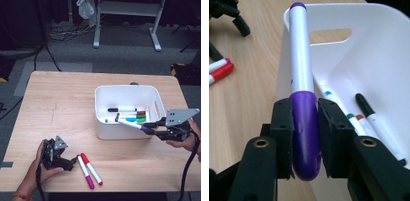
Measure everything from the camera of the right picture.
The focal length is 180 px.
What depth does the camera see the purple marker at [302, 84] at, in meters? 0.128
Need depth of the point at [278, 17] from the camera. I need it in meters. 0.461
Need to know if the point at [328, 9] is further from the camera than the point at [296, 29]. Yes.
How much distance separates the camera from the point at [251, 43], in meters? 0.380
depth of the point at [388, 96]
I need it in meters. 0.312
Tell me the distance from the viewpoint to the point at [272, 55]. I need it in meters. 0.373
